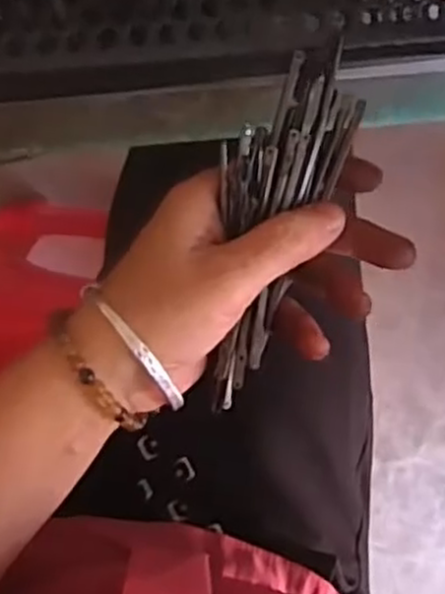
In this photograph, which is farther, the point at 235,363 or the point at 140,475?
the point at 140,475

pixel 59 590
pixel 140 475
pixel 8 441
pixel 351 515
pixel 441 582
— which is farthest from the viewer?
pixel 441 582

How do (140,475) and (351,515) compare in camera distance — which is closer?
(140,475)

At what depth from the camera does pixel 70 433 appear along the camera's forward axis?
29.0 centimetres

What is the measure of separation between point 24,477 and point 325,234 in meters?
0.151

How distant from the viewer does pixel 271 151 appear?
0.941ft

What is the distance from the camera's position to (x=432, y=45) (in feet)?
1.104

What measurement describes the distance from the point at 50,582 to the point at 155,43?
0.248 metres

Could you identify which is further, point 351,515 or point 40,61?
point 351,515

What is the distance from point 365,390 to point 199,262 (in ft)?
0.765

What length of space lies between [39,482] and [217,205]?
13.1 centimetres

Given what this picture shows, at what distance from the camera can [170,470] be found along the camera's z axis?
41.9cm

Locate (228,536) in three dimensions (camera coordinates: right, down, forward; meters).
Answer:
(0.003, 0.127, 0.399)

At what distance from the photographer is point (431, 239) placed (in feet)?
3.270

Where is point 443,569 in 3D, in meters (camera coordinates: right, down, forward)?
(0.329, 0.406, 1.121)

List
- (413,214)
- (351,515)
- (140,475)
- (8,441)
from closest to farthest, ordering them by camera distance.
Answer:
(8,441) < (140,475) < (351,515) < (413,214)

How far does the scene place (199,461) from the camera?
0.421 meters

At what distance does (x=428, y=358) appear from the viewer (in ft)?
3.484

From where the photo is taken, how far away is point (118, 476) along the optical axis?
415 mm

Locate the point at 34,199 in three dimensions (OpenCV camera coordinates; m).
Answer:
(-0.242, -0.126, 0.957)

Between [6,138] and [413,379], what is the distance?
0.822 metres

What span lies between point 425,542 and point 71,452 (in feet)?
3.027

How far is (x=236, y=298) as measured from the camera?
27.8cm
